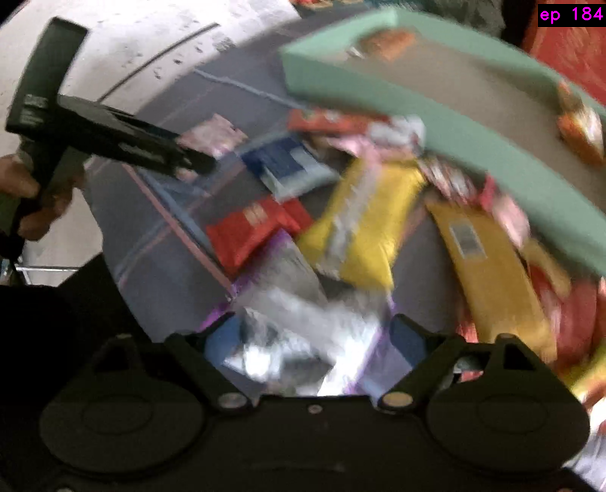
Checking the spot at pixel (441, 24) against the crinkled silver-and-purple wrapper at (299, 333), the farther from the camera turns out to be the spot at pixel (441, 24).
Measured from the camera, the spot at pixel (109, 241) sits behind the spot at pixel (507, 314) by 0.10 m.
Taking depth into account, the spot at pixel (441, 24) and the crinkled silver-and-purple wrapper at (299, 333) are 0.43 m apart.
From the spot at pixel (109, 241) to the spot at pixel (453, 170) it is 0.32 m.
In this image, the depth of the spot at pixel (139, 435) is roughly 0.04 m.
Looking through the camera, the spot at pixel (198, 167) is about 0.20 m away.
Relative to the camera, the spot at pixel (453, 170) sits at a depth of 0.20 m.
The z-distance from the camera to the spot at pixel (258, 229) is 0.19 m.
